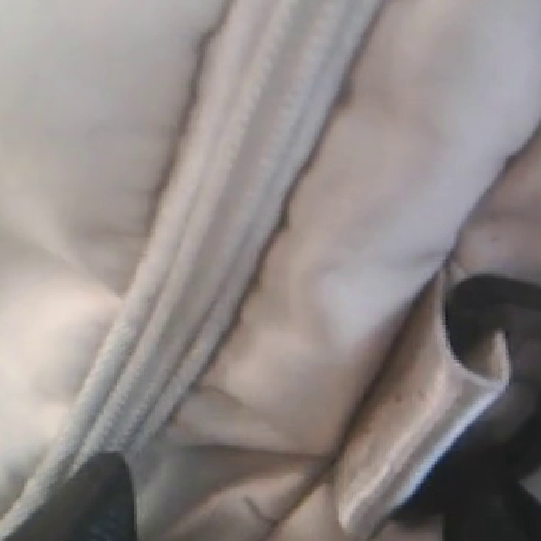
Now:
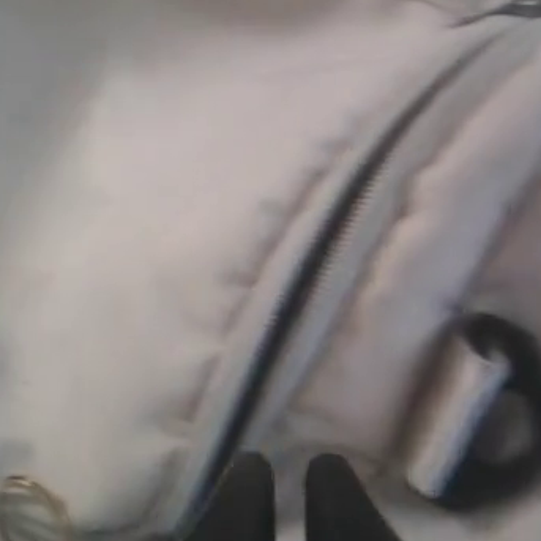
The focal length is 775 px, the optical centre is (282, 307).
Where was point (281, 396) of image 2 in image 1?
moved
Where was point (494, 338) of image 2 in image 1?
moved
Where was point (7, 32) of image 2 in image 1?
out of view
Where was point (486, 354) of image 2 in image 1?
moved
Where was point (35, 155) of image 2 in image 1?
out of view
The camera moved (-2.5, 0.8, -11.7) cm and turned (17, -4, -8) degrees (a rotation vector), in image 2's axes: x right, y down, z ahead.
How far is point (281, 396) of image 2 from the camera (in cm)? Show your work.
Match in image 1: it moved, so can't triangulate
Estimated depth ~ 19.3 cm
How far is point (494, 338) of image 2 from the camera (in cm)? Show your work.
Match in image 1: it moved, so can't triangulate
Estimated depth ~ 18.5 cm
